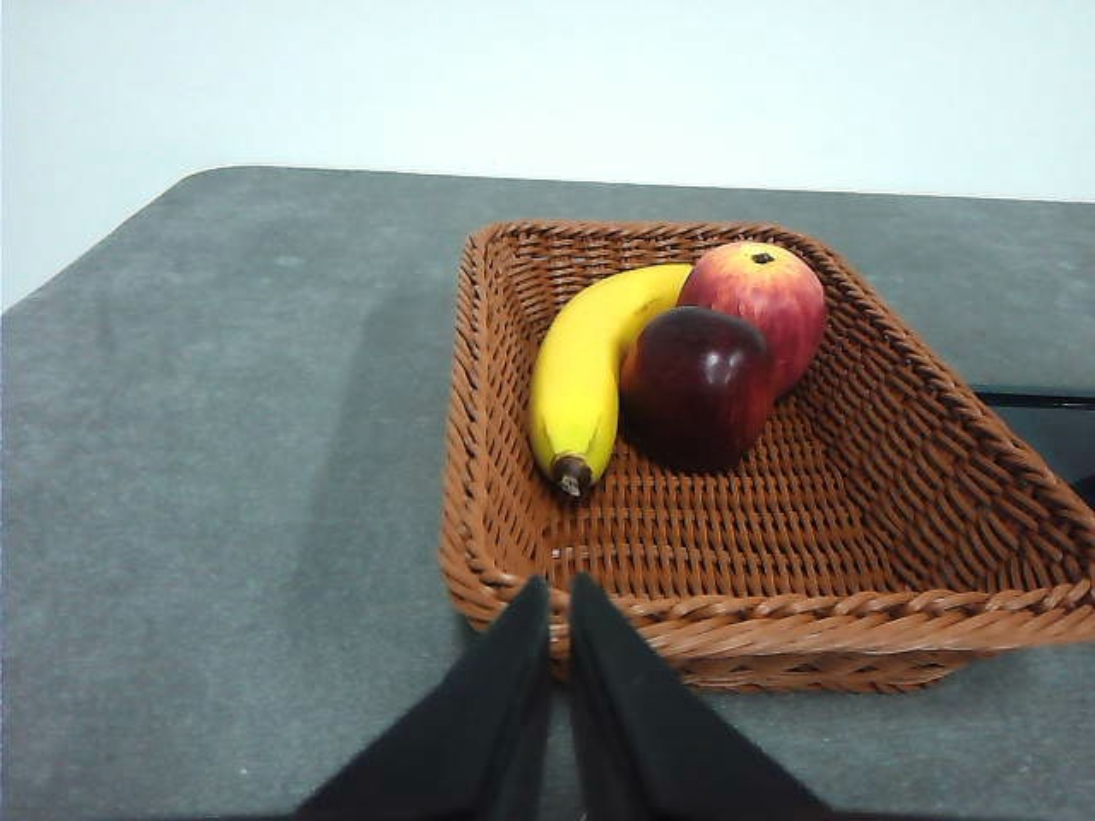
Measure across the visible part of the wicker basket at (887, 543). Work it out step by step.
True size ≈ 19.4 cm
Edges: (446, 452), (1042, 460)
Size in the image = sqrt((1042 - 446)^2 + (460 - 452)^2) = 596 px
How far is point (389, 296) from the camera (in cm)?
48.3
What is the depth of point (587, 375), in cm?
31.6
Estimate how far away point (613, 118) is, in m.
0.683
